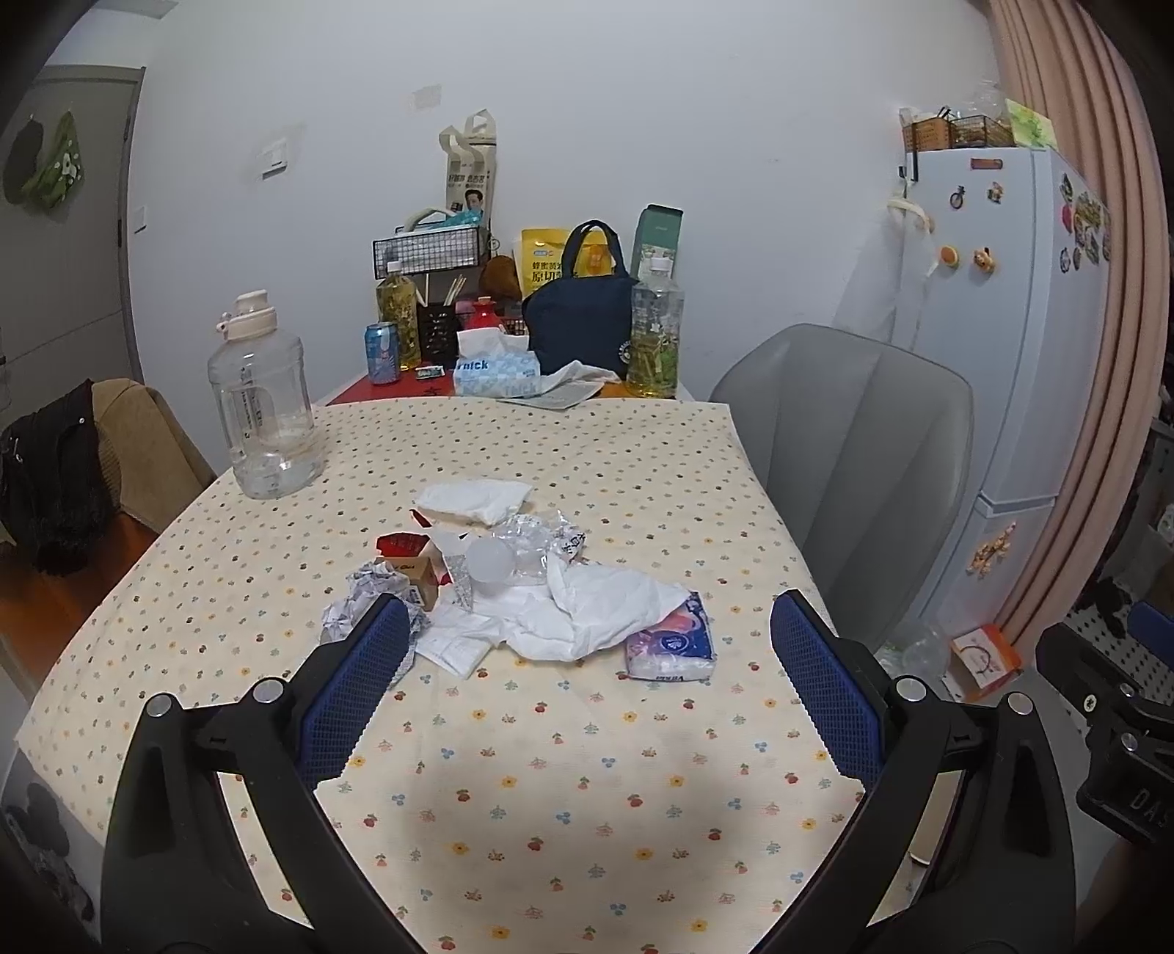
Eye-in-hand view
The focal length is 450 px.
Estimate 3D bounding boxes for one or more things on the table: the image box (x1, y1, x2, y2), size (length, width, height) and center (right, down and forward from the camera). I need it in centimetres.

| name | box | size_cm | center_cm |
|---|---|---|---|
| blue pink tissue pack | [625, 592, 715, 682] | [6.2, 5.7, 2.0] | [5.4, 10.7, 28.2] |

